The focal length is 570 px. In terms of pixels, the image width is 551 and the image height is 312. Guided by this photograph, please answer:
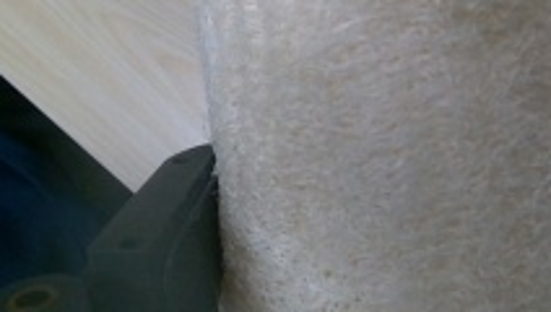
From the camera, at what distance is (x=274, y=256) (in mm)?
81

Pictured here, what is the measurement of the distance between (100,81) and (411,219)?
0.861ft

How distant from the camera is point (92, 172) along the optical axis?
405mm

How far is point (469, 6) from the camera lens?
0.071 metres

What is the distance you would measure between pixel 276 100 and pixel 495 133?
3.0 cm

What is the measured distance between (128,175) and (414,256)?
0.825 ft

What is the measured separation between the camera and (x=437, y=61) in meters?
0.072

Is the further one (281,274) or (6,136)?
(6,136)

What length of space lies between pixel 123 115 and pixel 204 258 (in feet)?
0.767

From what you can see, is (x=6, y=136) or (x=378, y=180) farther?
(x=6, y=136)

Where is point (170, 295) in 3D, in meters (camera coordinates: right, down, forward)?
(-0.012, 0.017, 0.071)

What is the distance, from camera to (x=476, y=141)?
0.073 meters

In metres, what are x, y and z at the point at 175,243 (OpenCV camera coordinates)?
(-0.012, 0.011, 0.074)

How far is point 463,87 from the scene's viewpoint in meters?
0.072

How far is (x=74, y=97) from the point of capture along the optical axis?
0.321 m

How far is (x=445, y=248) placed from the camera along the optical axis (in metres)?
0.074

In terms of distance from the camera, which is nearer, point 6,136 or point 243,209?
point 243,209

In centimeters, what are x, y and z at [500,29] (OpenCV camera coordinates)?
(3.0, -1.7, 7.1)

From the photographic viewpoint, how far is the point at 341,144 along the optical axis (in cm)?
7.5
